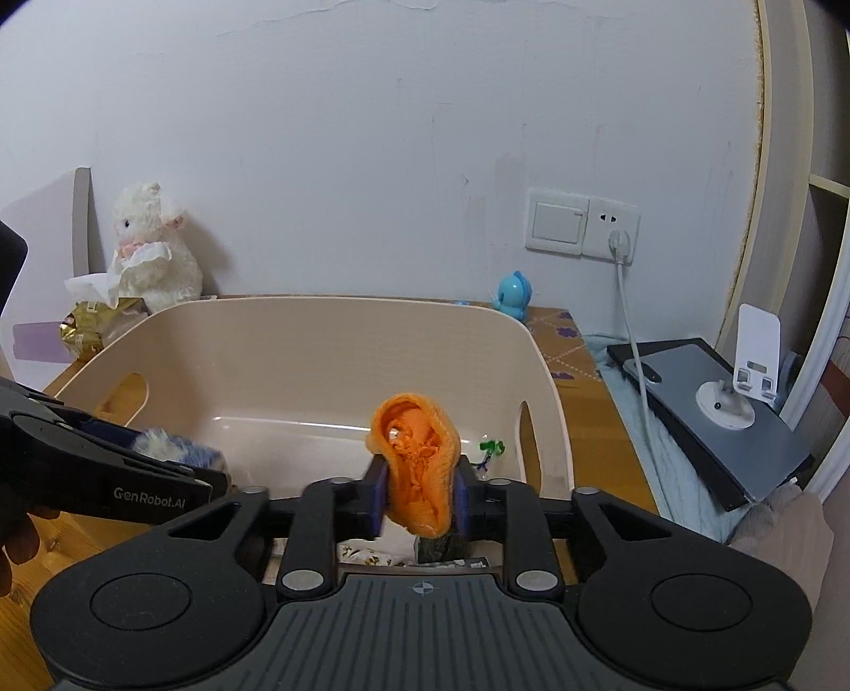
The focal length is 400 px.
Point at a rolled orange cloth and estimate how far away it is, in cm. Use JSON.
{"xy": [417, 468], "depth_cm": 13.2}
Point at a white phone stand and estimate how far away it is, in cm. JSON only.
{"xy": [741, 372], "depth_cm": 35.0}
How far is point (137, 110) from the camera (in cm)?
42.6
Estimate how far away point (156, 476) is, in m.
0.123
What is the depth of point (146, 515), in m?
0.119
